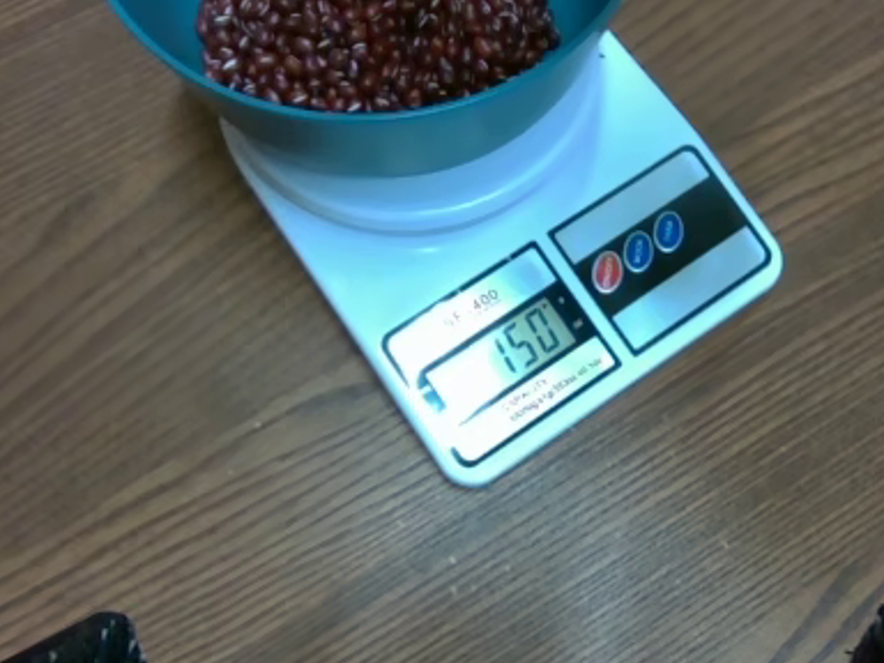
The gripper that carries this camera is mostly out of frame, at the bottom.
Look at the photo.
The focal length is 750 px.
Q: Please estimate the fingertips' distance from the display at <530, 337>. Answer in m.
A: 0.181
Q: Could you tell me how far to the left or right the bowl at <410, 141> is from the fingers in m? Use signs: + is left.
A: 0.028
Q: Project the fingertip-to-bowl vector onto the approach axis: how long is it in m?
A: 0.152
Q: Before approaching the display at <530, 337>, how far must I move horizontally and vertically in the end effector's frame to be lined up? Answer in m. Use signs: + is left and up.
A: -0.008, -0.028
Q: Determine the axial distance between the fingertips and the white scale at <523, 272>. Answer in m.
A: 0.192
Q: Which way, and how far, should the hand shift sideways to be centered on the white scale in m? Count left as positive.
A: -0.005
